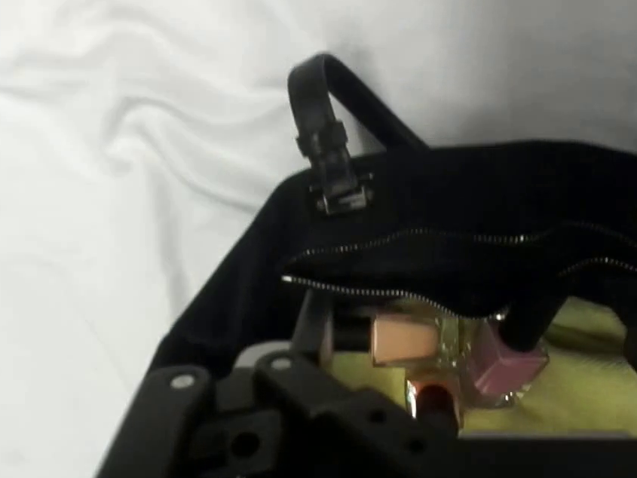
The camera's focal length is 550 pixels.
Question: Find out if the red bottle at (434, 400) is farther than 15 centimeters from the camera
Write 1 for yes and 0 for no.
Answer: 1

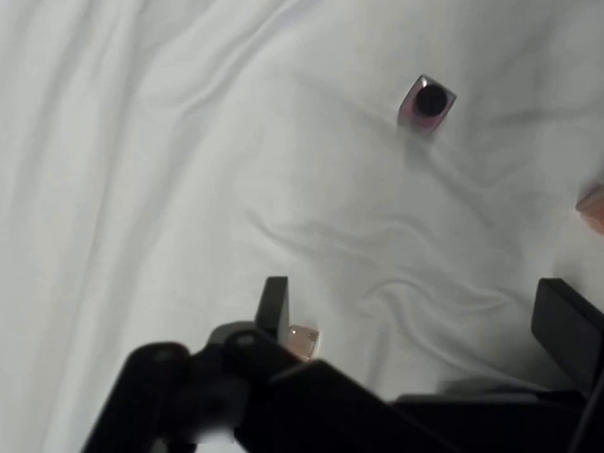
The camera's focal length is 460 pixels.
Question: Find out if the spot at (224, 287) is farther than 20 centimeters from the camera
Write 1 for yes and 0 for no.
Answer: 1

